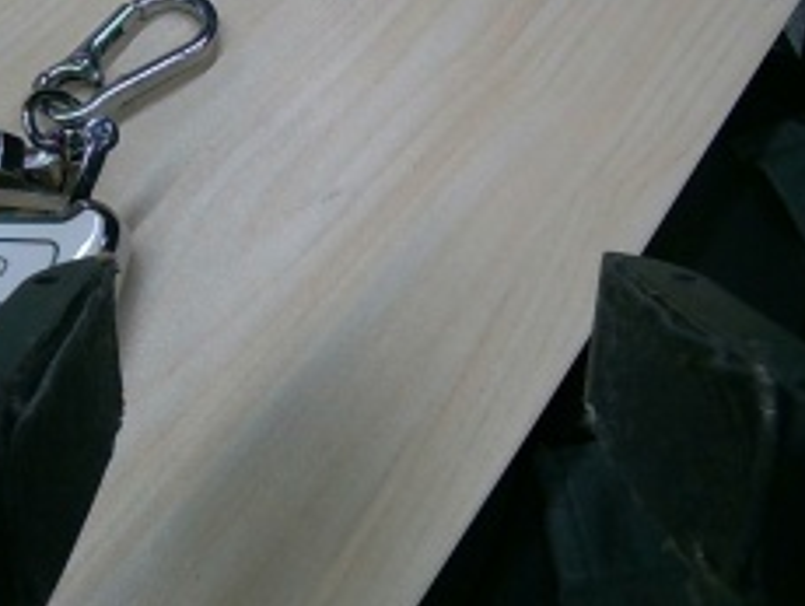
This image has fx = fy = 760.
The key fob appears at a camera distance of 0.137 m.
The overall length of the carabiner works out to 0.049 m.
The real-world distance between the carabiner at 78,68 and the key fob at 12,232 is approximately 0.045 m.
